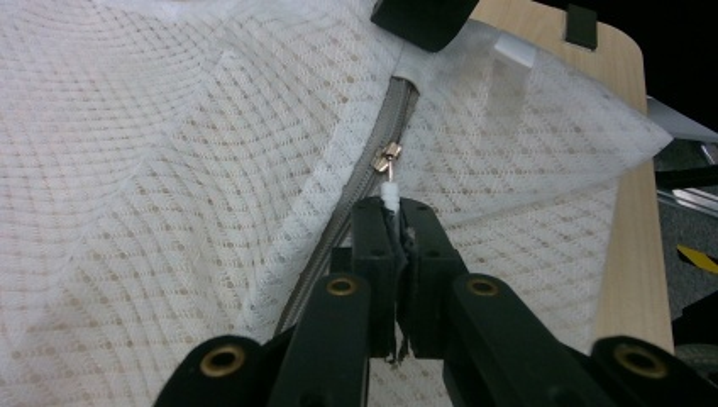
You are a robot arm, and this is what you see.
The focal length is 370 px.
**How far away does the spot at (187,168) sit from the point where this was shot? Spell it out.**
fifteen centimetres

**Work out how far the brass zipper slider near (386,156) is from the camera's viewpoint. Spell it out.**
twelve centimetres

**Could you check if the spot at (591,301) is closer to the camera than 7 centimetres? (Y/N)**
N

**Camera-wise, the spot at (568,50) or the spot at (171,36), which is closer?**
the spot at (171,36)

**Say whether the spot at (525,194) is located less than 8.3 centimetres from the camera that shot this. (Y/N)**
N

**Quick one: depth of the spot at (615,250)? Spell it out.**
seventeen centimetres

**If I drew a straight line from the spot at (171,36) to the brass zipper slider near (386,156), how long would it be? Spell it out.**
fourteen centimetres

